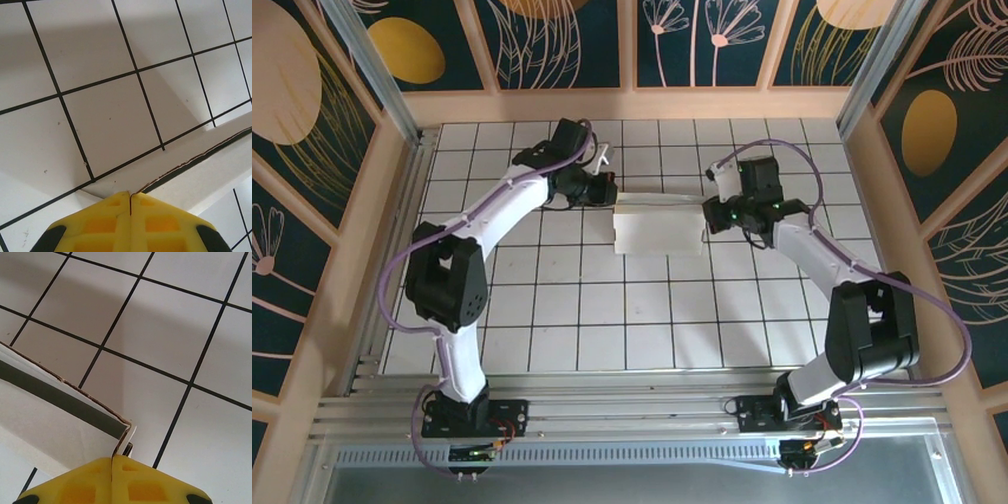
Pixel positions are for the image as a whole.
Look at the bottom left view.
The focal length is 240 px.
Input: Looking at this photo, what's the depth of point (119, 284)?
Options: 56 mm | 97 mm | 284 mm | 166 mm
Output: 284 mm
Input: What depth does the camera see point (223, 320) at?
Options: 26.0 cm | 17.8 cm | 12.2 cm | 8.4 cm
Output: 26.0 cm
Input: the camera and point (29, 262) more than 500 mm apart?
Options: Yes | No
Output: No
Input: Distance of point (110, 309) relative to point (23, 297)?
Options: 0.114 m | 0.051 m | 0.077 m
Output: 0.114 m
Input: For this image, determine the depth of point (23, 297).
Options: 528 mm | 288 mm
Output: 288 mm
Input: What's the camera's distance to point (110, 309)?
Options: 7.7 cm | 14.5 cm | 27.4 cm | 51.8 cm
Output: 27.4 cm
